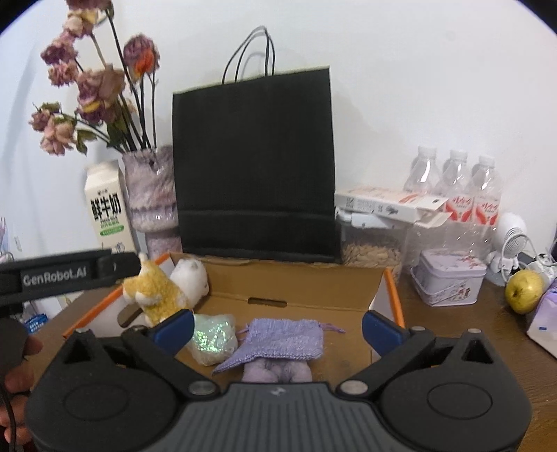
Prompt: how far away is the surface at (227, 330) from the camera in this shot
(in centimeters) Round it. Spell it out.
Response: twenty-five centimetres

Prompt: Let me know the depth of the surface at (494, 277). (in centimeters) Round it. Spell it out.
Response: thirty-six centimetres

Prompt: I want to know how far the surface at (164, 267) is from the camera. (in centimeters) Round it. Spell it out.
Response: thirty-seven centimetres

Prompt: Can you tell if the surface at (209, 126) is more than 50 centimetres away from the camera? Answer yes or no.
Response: no

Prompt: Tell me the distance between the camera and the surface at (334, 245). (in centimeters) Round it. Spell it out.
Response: thirty-six centimetres

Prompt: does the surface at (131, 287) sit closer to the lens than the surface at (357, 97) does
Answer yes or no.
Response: yes

